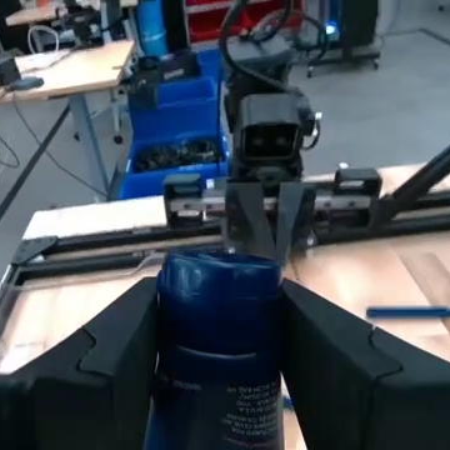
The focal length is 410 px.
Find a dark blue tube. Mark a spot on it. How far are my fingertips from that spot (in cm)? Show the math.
Where the fingertips would meet: at (216, 299), depth ≈ 11.0 cm
Dark blue tube: at (216, 411), depth ≈ 8.7 cm
Forward = object depth − fingertip depth = 8.7 − 11.0 = -2.3 cm
Right of the fingertips ≈ -0.2 cm
Down from the fingertips ≈ 2.1 cm
Total distance = √(forward² + right² + down²) = √((-2.3)² + (-0.2)² + 2.1²) = 3.1 cm
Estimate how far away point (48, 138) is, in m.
3.262
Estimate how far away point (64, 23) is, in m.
2.229
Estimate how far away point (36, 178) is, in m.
2.731
